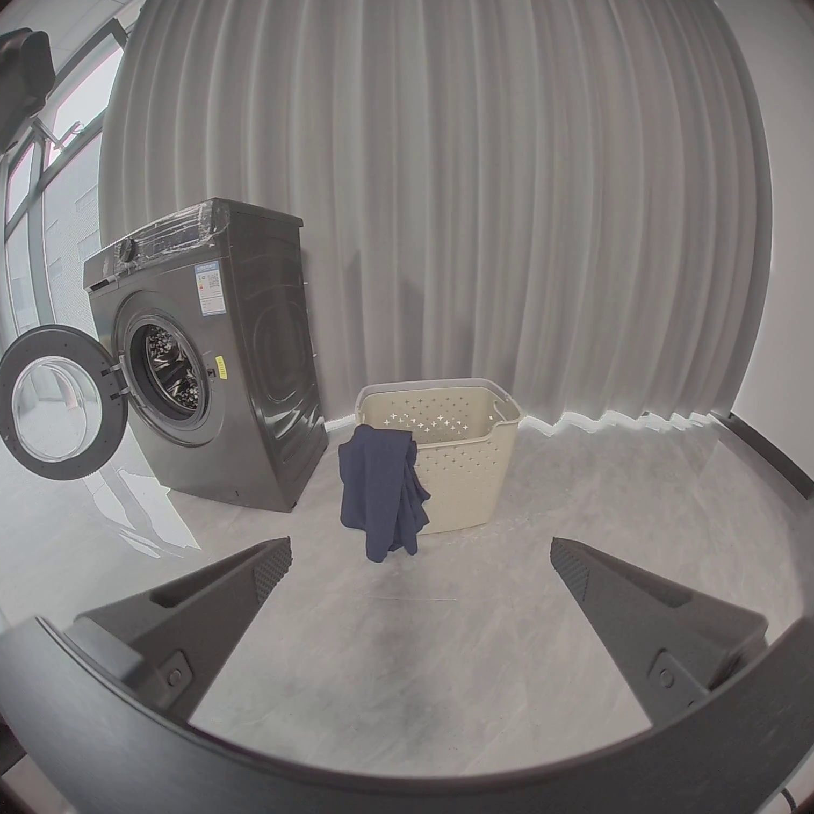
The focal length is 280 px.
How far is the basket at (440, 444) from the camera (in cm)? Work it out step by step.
Physical size: about 41.6 cm
Opposite edges: (437, 381), (446, 531)
Size in the image = sqrt((446 - 437)^2 + (531 - 381)^2) = 150 px
Depth = focal length * physical size / size in the image = 280 * 41.6 / 150 = 77.7 cm
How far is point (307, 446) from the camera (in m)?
0.900
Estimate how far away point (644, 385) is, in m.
1.081
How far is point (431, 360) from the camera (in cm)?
107.7
